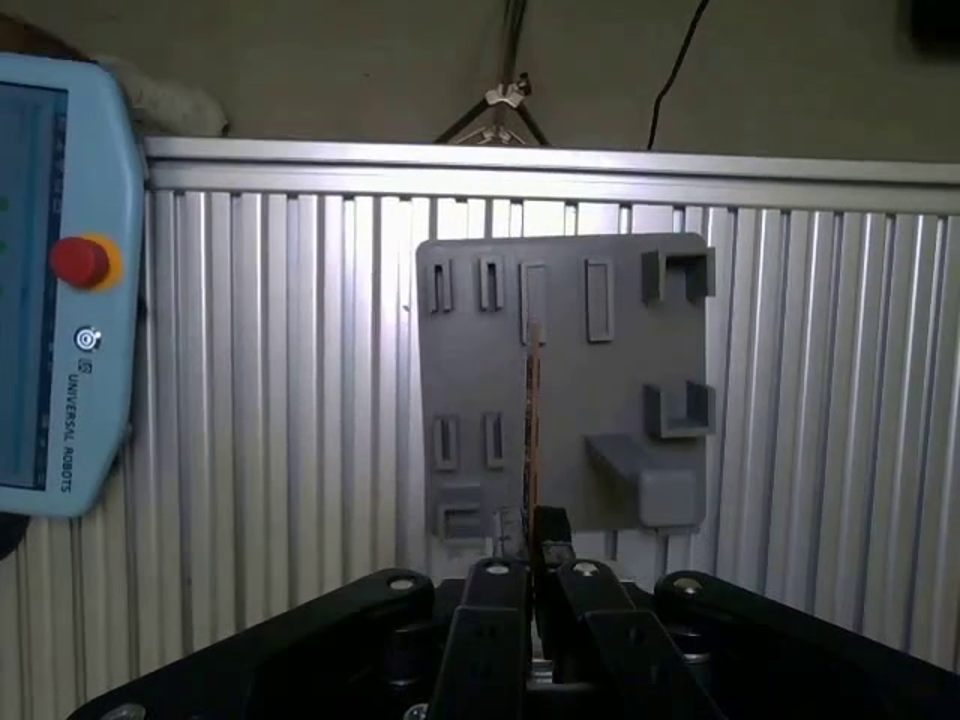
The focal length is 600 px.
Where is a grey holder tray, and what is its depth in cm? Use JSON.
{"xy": [600, 390], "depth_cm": 42.9}
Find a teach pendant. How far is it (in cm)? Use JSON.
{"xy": [45, 287], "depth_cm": 37.9}
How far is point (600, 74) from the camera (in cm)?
117.9
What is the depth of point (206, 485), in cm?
43.1
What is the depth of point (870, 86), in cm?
120.4
